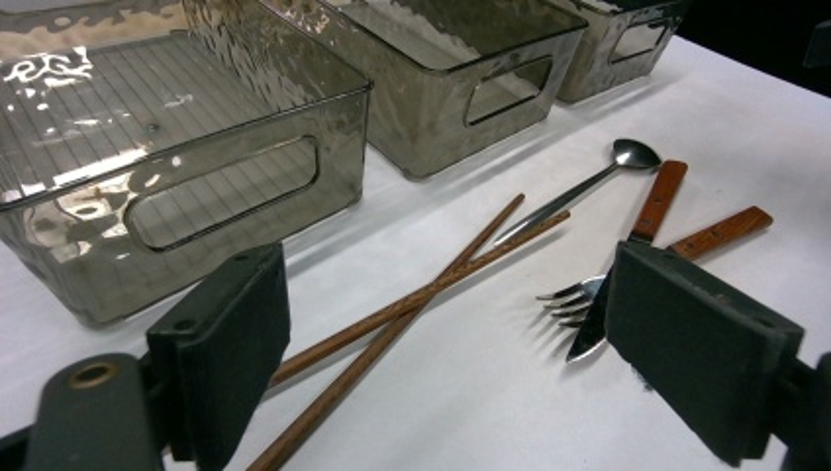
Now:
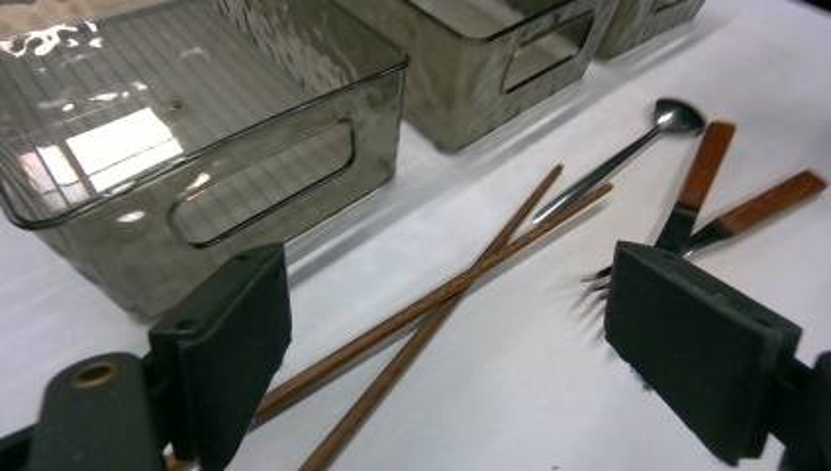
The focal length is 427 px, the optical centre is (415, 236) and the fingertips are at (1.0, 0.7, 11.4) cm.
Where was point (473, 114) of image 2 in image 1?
[438, 144]
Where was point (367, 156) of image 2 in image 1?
[332, 175]
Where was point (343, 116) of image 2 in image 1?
[307, 132]
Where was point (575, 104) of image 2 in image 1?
[538, 142]
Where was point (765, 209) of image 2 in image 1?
[715, 239]
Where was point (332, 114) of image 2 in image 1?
[296, 130]
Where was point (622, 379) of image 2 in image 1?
[576, 397]
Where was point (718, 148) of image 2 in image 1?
[671, 183]
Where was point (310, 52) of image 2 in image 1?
[286, 82]
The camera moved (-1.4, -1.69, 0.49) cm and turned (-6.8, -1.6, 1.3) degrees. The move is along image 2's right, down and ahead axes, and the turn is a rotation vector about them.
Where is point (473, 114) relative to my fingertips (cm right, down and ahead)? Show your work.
Same point in image 1: (438, 144)
Lens distortion: small
Without the rotation = (438, 144) rotated by (6.8, 1.6, -1.3) degrees = (448, 88)
Parallax in y = 88 - 114 = -26 px
Pixels from centre = 88 - 236 = -148 px
Depth = (focal length * move down - pixels from centre * move ahead) / parallax = (427 * (-1.69) - (-148) * 0.49) / (-26) = (-721.63 - (-72.52)) / (-26) = -649.11 / (-26) = 25.0 cm
Right of the camera = (x - centre x) * depth / focal length = (473 - 415) * 25.0 / 427 = 3.4 cm
Down from the camera = (y - centre y) * depth / focal length = (114 - 236) * 25.0 / 427 = -7.1 cm
Offset = (right, down, depth) - fingertips = (3.4, -7.1, 25.0) - (1.0, 0.7, 11.4) = (2.4, -7.8, 13.6) cm
If I closed now, would that point be between the fingertips? no
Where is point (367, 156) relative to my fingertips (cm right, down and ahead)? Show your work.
Same point in image 1: (332, 175)
Lens distortion: small
Without the rotation = (332, 175) rotated by (6.8, 1.6, -1.3) degrees = (341, 124)
Parallax in y = 124 - 156 = -32 px
Pixels from centre = 124 - 236 = -112 px
Depth = (focal length * move down - pixels from centre * move ahead) / parallax = (427 * (-1.69) - (-112) * 0.49) / (-32) = (-721.63 - (-54.88)) / (-32) = -666.75 / (-32) = 20.8 cm
Right of the camera = (x - centre x) * depth / focal length = (367 - 415) * 20.8 / 427 = -2.3 cm
Down from the camera = (y - centre y) * depth / focal length = (156 - 236) * 20.8 / 427 = -3.9 cm
Offset = (right, down, depth) - fingertips = (-2.3, -3.9, 20.8) - (1.0, 0.7, 11.4) = (-3.3, -4.6, 9.4) cm
If I closed now, would that point be between the fingertips? no
